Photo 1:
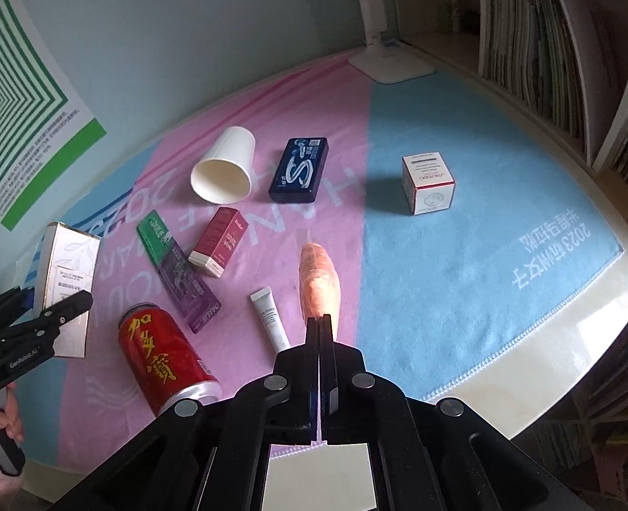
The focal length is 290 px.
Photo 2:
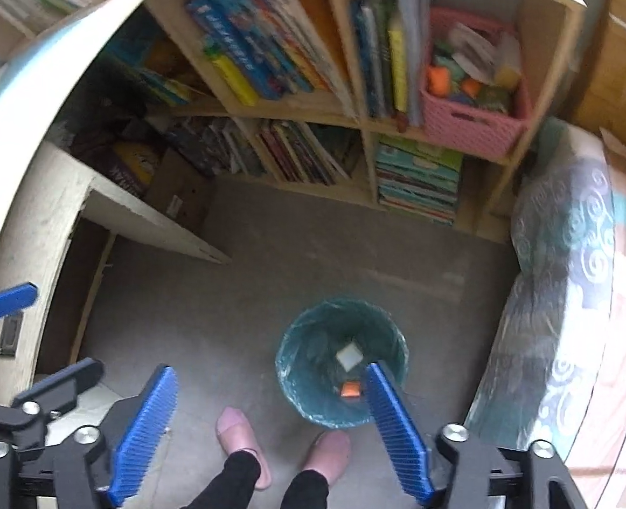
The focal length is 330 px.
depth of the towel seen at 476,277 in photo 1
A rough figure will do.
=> The towel seen at 476,277 in photo 1 sits about 22 cm away.
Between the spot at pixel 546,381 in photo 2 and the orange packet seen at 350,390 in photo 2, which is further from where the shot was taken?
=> The orange packet seen at 350,390 in photo 2 is the farther one.
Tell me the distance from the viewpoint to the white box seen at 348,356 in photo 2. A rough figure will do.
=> Maybe 74 cm.
